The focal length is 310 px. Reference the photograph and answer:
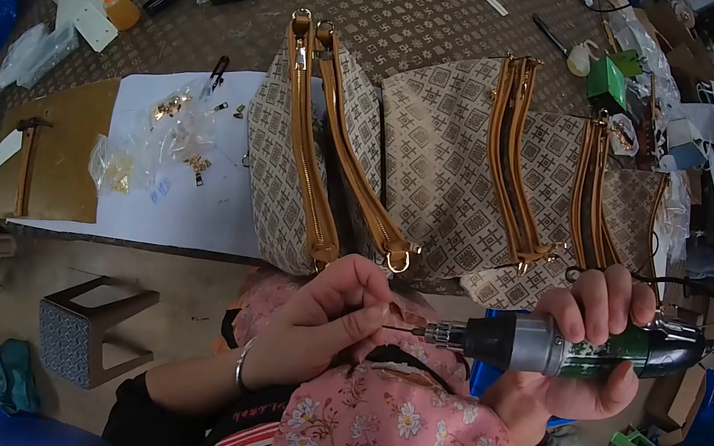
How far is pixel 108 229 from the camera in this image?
0.452m

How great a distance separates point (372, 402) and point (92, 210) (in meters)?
0.597

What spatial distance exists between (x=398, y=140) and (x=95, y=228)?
57.5cm

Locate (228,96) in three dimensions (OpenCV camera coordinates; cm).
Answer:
(-22.6, -23.7, 50.4)

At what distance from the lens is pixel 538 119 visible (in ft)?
1.435

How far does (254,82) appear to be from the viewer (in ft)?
1.708

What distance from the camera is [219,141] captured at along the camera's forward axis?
1.618 ft

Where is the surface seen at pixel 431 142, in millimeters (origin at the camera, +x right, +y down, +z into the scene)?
(116, -125, 465)

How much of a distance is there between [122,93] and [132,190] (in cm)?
22.3

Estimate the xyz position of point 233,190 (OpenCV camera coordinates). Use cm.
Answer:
(-20.5, -5.8, 49.5)

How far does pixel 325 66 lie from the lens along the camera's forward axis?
34.6 cm

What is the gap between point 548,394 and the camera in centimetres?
15.8

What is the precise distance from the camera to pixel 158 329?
1100 mm

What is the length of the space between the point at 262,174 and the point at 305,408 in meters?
0.343

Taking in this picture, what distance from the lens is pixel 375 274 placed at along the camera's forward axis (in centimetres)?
21.0

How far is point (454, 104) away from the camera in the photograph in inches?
17.18
